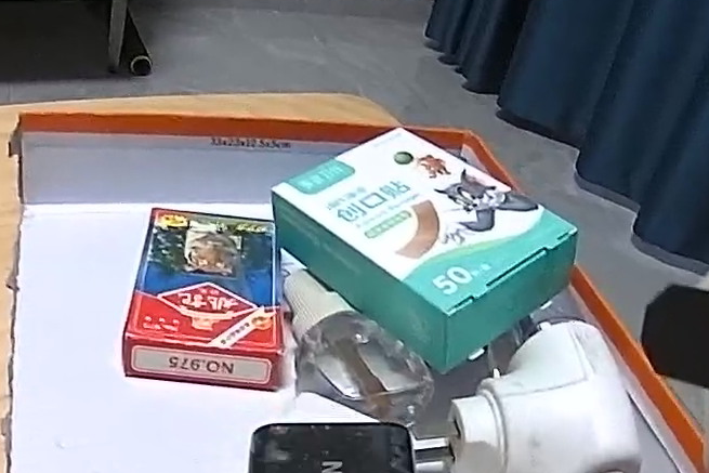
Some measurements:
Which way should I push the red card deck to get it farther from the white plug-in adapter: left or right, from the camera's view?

left

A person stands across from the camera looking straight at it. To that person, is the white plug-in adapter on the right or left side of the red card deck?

left

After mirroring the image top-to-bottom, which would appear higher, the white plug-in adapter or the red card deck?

the white plug-in adapter

